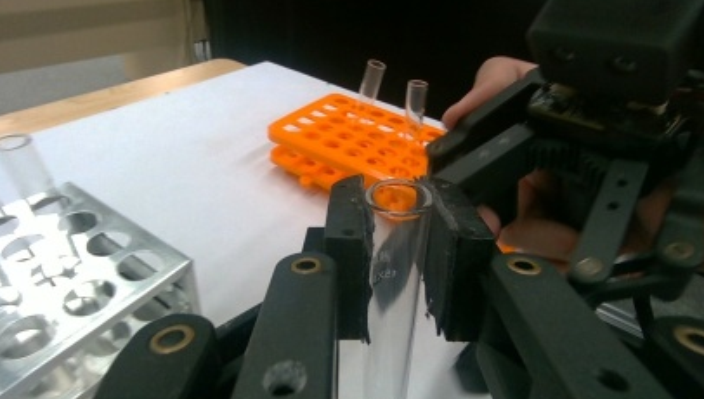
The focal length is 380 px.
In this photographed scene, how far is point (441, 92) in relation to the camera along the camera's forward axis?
110.9cm

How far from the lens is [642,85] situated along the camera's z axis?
0.371ft

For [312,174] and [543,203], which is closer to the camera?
[543,203]

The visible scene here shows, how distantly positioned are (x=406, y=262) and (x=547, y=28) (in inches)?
3.48

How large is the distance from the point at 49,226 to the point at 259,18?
1356mm

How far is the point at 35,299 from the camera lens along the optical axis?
0.502 ft

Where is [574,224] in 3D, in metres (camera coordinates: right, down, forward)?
(0.104, 0.012, 0.174)

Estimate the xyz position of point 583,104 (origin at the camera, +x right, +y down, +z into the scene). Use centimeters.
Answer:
(8.4, -3.4, 13.5)

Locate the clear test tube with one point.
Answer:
(394, 281)

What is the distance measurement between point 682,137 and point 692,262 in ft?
0.151

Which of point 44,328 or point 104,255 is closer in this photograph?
point 44,328

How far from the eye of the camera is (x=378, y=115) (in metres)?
0.409

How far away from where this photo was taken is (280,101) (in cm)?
51.2

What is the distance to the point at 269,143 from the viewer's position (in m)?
0.421

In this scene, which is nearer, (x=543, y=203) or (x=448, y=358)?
(x=543, y=203)

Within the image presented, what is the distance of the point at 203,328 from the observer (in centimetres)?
6.2

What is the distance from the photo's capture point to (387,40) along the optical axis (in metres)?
1.147

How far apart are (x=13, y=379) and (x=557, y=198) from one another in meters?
0.229
